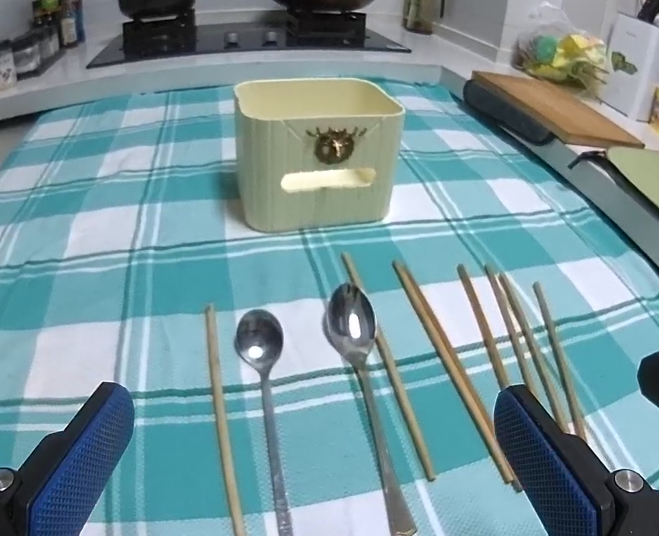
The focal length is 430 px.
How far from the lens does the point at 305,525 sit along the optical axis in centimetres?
22.2

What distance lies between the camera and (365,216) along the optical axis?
46.0cm

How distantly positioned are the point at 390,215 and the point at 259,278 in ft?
0.58

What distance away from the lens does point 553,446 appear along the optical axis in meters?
0.08

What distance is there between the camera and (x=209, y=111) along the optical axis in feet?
2.26

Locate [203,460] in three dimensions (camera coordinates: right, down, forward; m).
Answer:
(-0.080, 0.123, 0.249)

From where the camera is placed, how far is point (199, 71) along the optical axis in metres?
0.75

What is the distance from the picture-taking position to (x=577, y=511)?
65mm

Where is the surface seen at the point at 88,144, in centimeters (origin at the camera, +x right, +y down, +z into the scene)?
(-37.8, -19.5, 58.6)

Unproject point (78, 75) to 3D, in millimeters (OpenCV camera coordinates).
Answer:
(-515, -399, 721)

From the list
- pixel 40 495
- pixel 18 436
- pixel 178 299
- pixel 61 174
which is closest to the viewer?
pixel 40 495

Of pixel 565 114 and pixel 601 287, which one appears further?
pixel 565 114

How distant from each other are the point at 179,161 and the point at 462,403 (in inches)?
18.14

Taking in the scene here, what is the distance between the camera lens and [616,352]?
0.34m

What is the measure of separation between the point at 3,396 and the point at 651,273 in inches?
27.26

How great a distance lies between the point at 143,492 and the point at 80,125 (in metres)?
0.66

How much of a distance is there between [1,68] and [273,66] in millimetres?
599

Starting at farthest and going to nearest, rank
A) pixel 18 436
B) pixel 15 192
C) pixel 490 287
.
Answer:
1. pixel 15 192
2. pixel 490 287
3. pixel 18 436

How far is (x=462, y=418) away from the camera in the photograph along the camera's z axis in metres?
0.29

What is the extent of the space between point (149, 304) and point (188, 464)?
155 millimetres

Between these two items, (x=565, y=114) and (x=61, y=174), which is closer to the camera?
(x=61, y=174)

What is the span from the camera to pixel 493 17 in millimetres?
957

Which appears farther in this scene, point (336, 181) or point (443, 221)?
point (443, 221)
